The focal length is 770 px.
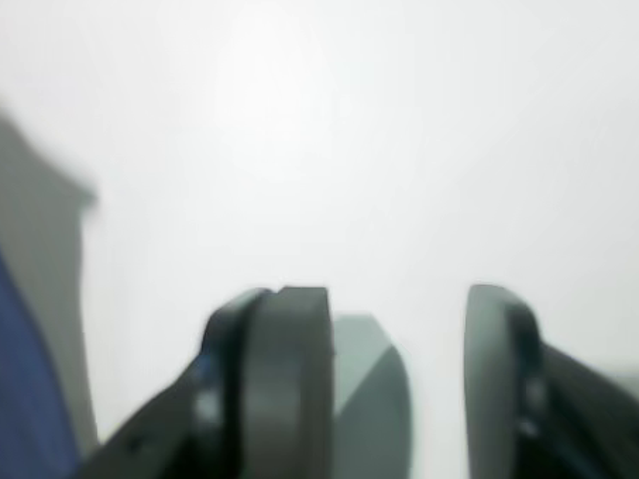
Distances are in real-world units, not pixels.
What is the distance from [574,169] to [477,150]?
19mm

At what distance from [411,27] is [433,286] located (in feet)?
0.153

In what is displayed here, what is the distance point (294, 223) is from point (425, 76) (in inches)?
1.41

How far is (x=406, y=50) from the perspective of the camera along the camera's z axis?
14.4 cm

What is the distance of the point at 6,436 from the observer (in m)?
0.144

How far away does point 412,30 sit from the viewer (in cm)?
14.4

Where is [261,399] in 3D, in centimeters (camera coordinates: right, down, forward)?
(-0.6, 1.8, 8.5)

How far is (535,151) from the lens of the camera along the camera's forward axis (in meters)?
0.143

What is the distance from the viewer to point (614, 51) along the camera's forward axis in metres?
0.141

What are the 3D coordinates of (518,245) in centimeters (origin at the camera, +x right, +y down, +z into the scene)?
(3.8, 0.1, 14.3)

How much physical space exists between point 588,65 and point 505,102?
1.7 cm

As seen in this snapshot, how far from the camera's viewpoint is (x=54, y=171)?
0.491 ft

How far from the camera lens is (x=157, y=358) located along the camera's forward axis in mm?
149

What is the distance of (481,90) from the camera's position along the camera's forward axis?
14.3 cm

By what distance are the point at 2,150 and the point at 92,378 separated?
1.71 inches

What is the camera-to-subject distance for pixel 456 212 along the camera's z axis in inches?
5.67

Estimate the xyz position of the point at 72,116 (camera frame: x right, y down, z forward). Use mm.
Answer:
(-42, -21, 149)
